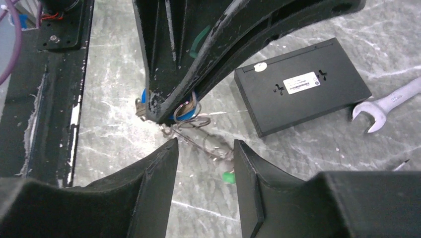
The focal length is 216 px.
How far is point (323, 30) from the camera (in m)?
0.348
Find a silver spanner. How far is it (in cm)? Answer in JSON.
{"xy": [387, 104], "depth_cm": 29.7}
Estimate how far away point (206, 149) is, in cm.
29.4
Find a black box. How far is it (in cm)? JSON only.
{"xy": [303, 84], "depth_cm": 29.2}
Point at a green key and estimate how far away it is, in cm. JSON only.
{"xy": [227, 177], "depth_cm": 28.0}
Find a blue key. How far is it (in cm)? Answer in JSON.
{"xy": [185, 115], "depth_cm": 12.4}
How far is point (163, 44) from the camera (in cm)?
11.8
